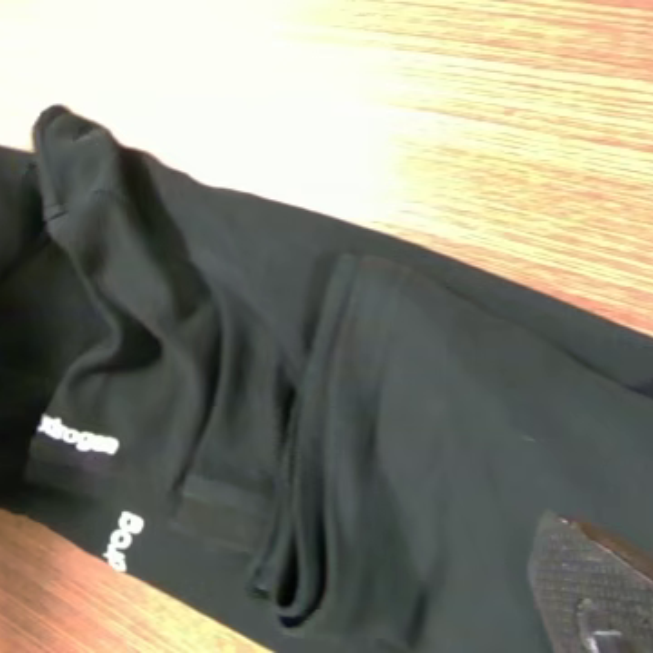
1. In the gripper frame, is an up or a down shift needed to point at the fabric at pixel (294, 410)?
down
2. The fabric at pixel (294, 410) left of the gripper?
Nope.
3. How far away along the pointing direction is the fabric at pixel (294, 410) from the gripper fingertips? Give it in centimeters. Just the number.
12.4
